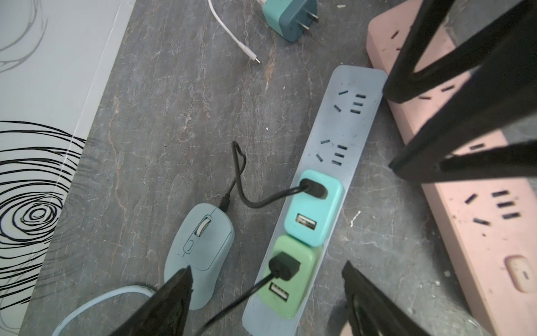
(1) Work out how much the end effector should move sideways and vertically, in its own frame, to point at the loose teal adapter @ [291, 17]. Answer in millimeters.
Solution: To center the loose teal adapter @ [291, 17] on the tool axis, the gripper moves 25 mm right and 130 mm up.
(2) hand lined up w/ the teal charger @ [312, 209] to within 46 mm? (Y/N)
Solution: Y
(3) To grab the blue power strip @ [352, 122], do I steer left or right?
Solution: Should be right.
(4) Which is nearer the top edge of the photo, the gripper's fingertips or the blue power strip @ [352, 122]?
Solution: The blue power strip @ [352, 122] is nearer the top of the photo than the gripper's fingertips.
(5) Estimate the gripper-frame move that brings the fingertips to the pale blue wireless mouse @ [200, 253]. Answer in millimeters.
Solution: It's 64 mm left, 63 mm down and 66 mm forward in the gripper's frame.
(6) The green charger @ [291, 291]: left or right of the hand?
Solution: Should be right.
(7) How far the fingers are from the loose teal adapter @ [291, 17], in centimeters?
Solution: It's 21.9 cm.
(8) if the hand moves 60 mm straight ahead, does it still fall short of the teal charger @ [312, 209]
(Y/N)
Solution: N
